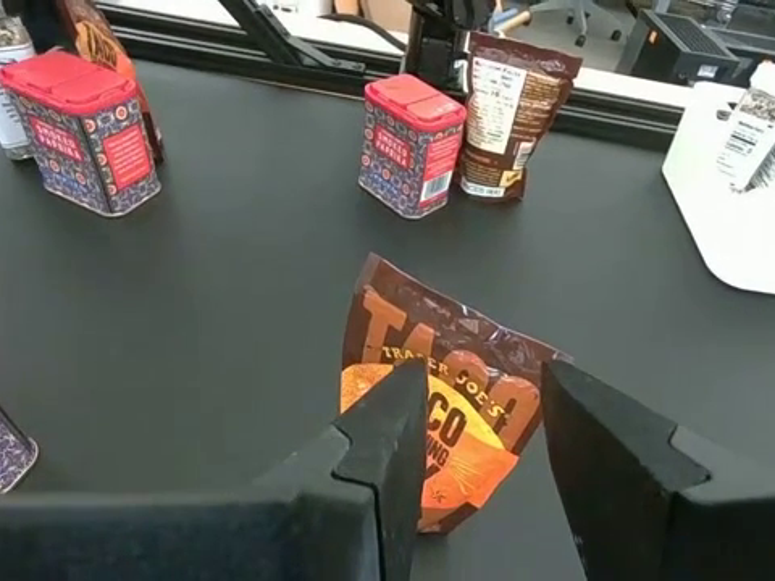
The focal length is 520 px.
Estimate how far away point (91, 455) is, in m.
0.238
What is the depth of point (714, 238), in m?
0.406
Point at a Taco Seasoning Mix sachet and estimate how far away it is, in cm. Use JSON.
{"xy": [520, 73], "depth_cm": 36.4}
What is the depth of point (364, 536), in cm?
6.0
